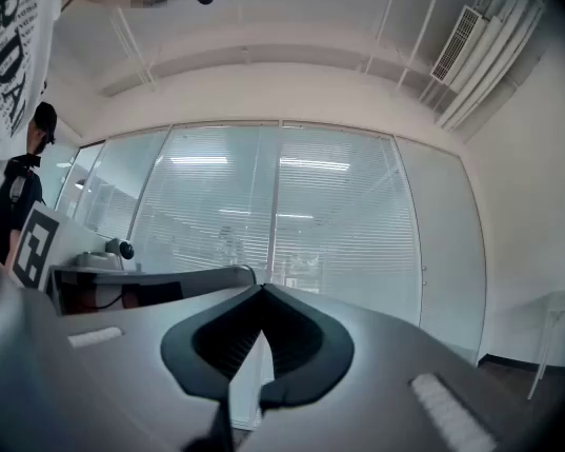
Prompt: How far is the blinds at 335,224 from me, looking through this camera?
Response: about 93.3 centimetres

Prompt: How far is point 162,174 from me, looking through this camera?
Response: about 87.1 centimetres

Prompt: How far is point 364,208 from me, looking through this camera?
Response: about 97.7 centimetres

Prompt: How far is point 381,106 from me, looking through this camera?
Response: about 116.0 centimetres

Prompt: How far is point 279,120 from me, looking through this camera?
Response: about 101.9 centimetres

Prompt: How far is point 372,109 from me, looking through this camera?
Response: about 113.8 centimetres

